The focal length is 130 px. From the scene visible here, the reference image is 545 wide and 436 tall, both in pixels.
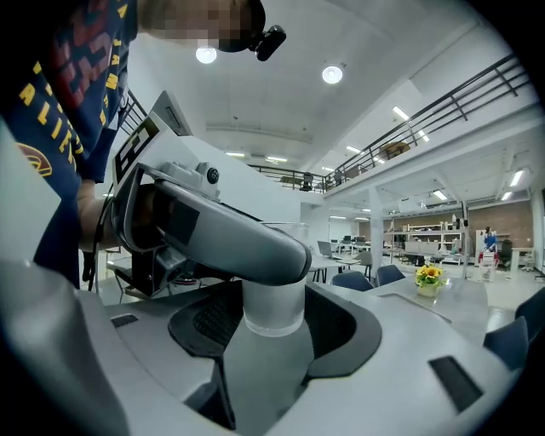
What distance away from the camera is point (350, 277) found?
2.596 feet

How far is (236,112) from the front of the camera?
4.00 metres

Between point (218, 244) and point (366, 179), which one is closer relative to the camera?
point (218, 244)

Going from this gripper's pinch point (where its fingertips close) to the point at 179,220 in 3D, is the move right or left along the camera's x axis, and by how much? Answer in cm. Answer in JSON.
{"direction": "left", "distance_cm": 4.3}

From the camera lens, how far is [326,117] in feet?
12.82

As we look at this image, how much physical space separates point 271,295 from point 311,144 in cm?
661.1

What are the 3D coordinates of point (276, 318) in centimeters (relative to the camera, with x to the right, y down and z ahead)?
(0.2, 7.1, 7.9)

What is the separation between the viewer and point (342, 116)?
3.49m

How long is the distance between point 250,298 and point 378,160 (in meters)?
4.16

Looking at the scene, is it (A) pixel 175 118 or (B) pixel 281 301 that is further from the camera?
(A) pixel 175 118

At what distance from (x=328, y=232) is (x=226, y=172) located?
4982mm

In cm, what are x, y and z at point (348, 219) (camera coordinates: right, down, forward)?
(361.5, -0.4, 564.7)

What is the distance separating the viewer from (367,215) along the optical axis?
5.30 metres

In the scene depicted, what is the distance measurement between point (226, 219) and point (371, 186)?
396.3cm

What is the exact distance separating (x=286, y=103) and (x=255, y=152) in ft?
9.92

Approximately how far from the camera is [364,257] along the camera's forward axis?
75.73 inches

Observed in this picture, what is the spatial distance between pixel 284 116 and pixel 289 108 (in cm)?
40.2

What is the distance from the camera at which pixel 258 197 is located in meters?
2.74

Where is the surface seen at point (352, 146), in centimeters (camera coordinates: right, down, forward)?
(325.2, -298.7, 440.6)

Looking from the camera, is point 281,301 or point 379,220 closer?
point 281,301

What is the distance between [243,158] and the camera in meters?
6.20

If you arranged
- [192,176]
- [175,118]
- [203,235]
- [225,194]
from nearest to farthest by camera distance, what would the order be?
[203,235] → [192,176] → [225,194] → [175,118]

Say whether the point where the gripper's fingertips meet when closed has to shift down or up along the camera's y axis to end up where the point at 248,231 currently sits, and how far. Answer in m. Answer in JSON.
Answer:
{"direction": "up", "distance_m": 0.047}

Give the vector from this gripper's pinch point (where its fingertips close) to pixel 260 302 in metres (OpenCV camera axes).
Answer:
(-0.002, 0.004, -0.027)

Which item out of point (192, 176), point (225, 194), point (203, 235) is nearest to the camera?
point (203, 235)

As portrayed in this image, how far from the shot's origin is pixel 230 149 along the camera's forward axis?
19.807 feet

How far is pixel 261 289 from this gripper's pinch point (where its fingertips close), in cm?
2.9
